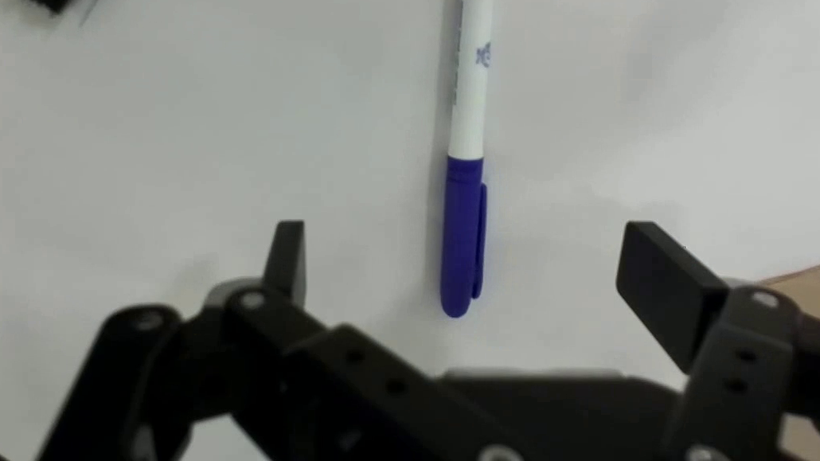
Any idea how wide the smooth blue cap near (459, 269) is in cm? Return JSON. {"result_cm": 1.7}
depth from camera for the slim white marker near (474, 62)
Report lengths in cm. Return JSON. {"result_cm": 19.6}
